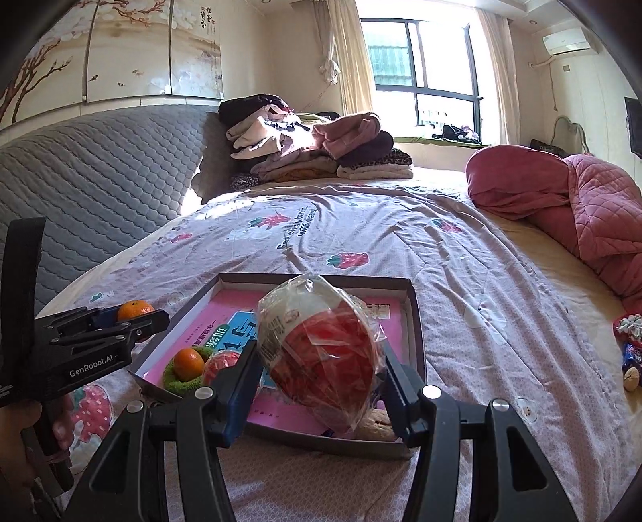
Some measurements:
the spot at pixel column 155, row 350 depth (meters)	0.254
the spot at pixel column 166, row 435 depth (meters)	0.059
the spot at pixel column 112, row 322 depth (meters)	0.165
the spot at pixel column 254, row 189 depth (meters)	1.129
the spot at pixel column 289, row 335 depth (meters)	0.095
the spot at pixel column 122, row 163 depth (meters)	0.625
